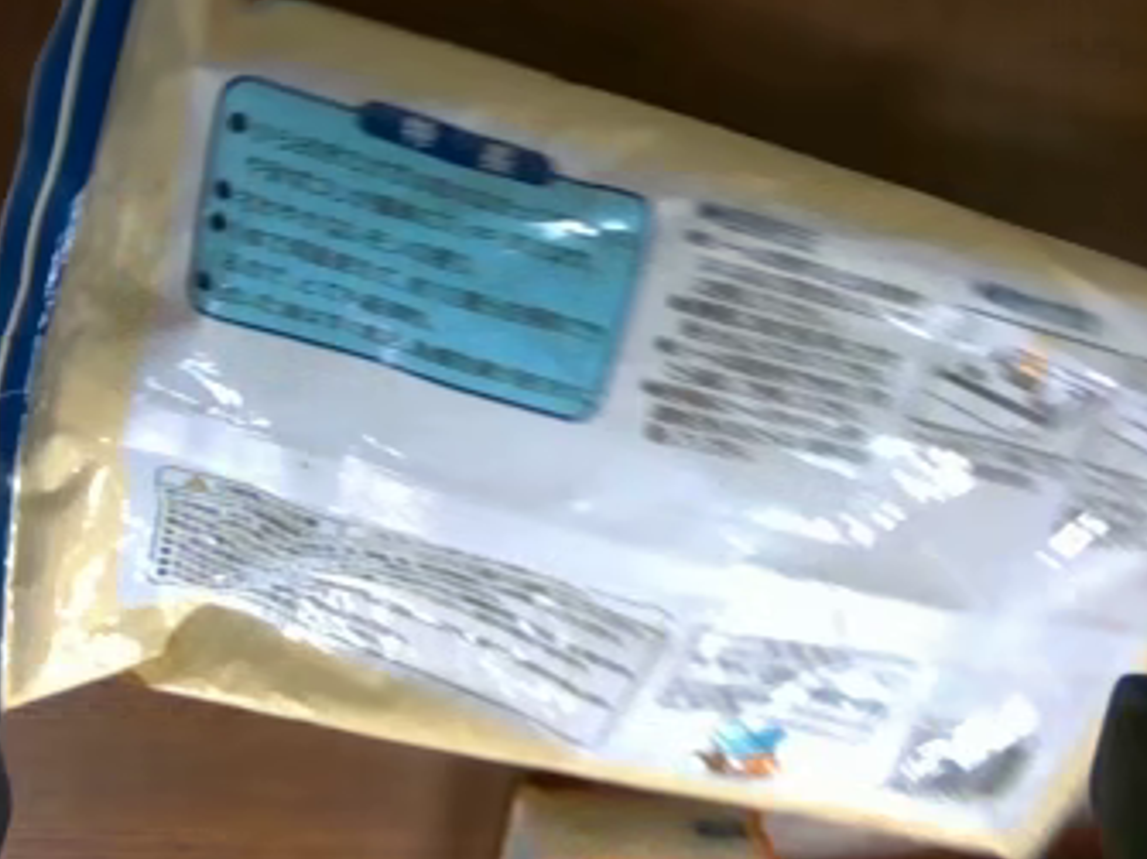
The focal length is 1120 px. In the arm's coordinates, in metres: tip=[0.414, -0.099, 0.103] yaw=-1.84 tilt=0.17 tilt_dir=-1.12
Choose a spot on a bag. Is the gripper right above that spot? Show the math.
Bag: at (549, 439)
Where the gripper would land: (490, 421)
Offset right in the image ~ 0.008 m
Offset up in the image ~ -0.003 m
Image right, in the arm's axes = (cos(yaw), sin(yaw)) = (cos(-1.84), sin(-1.84)) = (-0.266, -0.964)
Image up, in the arm's axes = (-sin(yaw), cos(yaw)) = (0.964, -0.266)
Move = offset right * image right + offset up * image up = 0.008 * (-0.266, -0.964) + (-0.003) * (0.964, -0.266) = (-0.005, -0.007) m
Target = tip + move = (0.414, -0.099) + (-0.005, -0.007) = (0.409, -0.106) m
Distance to move = sqrt((-0.005)**2 + (-0.007)**2) = 0.009 m
Lined up (within 0.02 m)? 0.009 < 0.02, so yes
